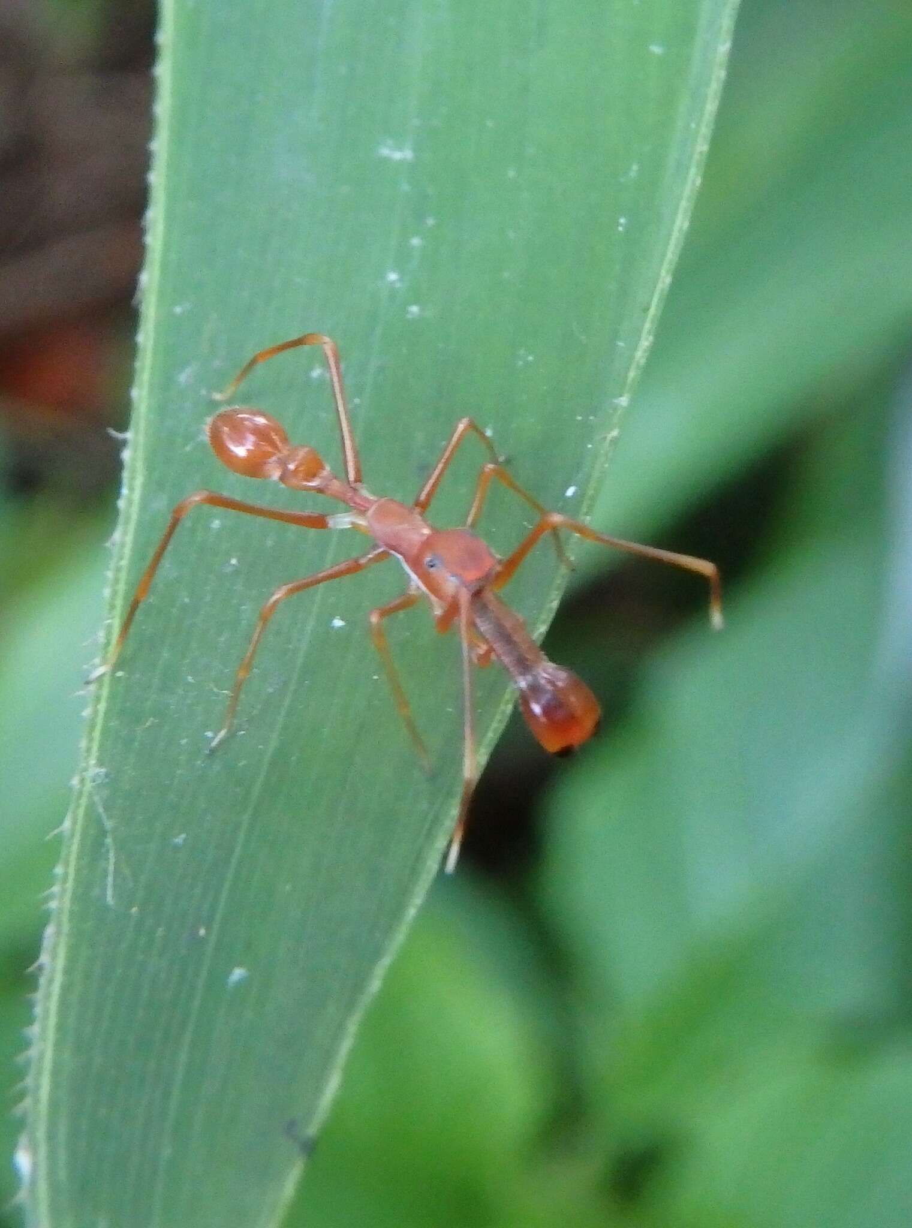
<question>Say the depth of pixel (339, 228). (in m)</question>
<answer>About 0.04 metres.</answer>
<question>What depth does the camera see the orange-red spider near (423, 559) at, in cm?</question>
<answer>I'd estimate 4 centimetres.</answer>
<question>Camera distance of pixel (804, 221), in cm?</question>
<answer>Somewhere near 5 centimetres.</answer>
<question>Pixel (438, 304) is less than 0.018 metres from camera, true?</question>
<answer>no</answer>
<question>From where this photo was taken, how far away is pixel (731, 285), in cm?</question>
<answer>Close to 5 centimetres.</answer>
